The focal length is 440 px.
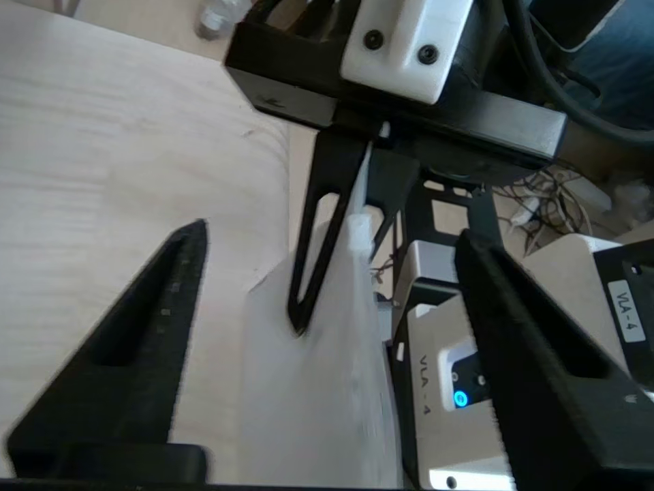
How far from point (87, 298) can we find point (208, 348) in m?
0.07

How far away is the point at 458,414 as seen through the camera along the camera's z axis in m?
0.41

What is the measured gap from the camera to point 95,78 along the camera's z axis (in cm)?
30.2

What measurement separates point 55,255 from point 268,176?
0.15 m

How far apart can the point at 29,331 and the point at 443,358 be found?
37.8 centimetres

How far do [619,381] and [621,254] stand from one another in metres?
0.27

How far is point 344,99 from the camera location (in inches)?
5.93

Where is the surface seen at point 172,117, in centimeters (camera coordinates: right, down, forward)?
(-11.3, -9.3, 31.4)

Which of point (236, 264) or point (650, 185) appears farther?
point (650, 185)

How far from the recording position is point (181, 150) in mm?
305

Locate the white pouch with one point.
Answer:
[310,381]

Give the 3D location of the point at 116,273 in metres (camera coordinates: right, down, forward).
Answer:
(-0.123, 0.016, 0.249)

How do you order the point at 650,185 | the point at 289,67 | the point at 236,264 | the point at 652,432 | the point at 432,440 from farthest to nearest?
1. the point at 650,185
2. the point at 432,440
3. the point at 236,264
4. the point at 289,67
5. the point at 652,432

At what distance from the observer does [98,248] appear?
0.25 meters

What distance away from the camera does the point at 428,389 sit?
470mm

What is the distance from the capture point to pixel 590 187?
73.95 inches

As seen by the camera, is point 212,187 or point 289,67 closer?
point 289,67

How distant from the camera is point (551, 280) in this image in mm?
341
